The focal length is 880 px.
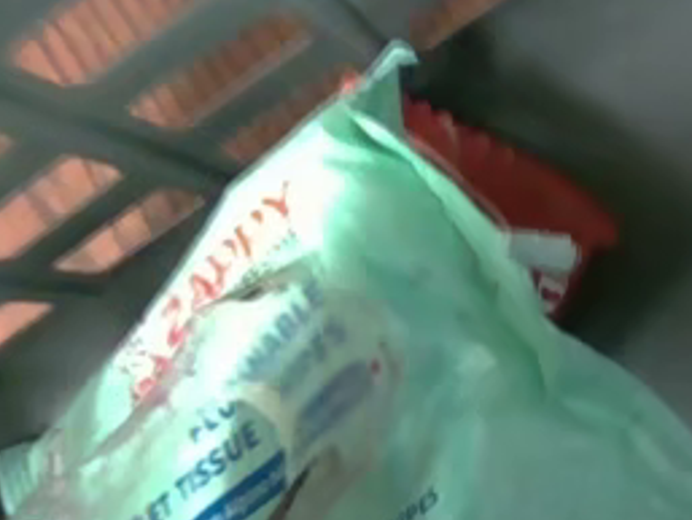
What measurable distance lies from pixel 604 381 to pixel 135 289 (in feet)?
0.338

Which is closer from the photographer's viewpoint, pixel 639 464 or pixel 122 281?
pixel 639 464

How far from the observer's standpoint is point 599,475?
9.5 cm

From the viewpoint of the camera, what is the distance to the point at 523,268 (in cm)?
10.7

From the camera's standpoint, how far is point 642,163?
0.151 metres

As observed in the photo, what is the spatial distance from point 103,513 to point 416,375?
6.6 cm

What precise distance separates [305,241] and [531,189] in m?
0.048

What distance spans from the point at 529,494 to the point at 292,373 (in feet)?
0.118

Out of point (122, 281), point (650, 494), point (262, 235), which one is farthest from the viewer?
point (122, 281)

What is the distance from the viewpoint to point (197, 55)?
0.386ft

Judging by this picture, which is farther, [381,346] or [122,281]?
[122,281]

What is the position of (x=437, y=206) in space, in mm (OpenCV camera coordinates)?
(12, -7, 112)

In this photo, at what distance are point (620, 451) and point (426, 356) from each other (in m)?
0.025

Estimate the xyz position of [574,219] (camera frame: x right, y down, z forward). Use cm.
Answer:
(3.9, -0.7, 14.7)

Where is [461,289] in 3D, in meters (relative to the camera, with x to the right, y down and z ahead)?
(0.015, 0.004, 0.107)

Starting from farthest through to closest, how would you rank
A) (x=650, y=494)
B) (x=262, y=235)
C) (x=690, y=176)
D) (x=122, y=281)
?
(x=122, y=281), (x=690, y=176), (x=262, y=235), (x=650, y=494)

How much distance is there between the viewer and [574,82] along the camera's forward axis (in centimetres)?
15.2

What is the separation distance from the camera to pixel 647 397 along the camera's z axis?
0.098 meters

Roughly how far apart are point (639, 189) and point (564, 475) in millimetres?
72

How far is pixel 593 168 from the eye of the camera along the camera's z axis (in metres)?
0.153

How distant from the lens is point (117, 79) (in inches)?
4.52

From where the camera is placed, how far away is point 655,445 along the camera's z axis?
0.314ft

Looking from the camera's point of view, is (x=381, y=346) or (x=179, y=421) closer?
(x=381, y=346)
